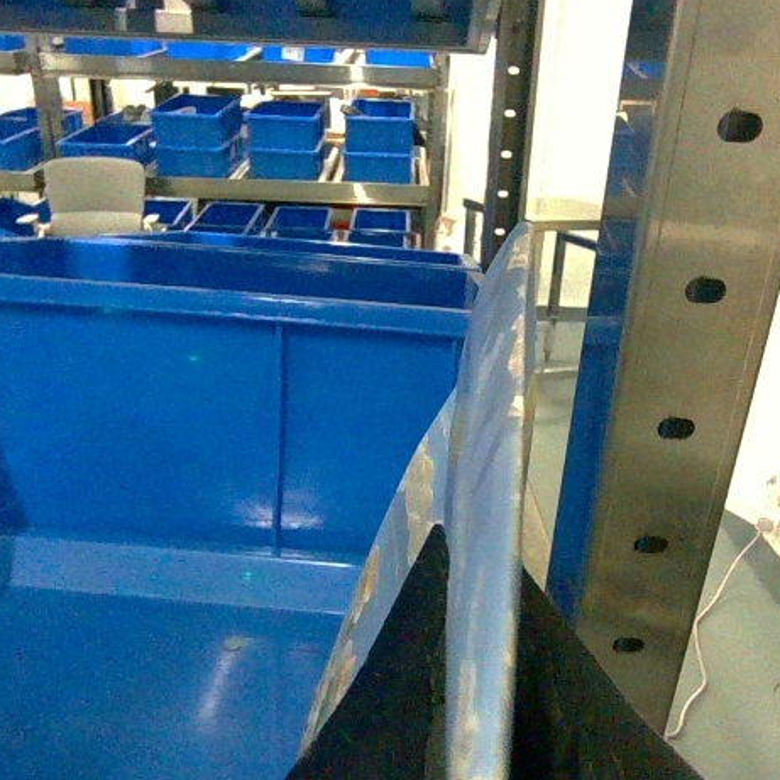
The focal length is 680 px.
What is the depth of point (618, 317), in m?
0.22
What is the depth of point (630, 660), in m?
0.28
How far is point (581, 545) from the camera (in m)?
0.26
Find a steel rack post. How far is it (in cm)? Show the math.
Pixel: (696, 307)
Endpoints: (624, 314), (762, 349)
Span in the image = sqrt((762 - 624)^2 + (349 - 314)^2) = 142 px
Real span ≈ 4.8 cm
Depth = focal length * real span / span in the image = 680 * 4.8 / 142 = 23.0 cm
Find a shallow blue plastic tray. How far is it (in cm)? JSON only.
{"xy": [104, 679], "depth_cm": 34.5}
